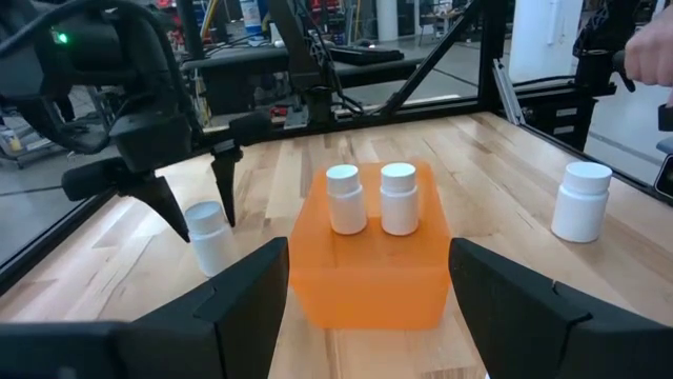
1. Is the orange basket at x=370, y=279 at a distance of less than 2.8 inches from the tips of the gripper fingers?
No.
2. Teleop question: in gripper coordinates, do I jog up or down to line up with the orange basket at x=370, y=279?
Down.
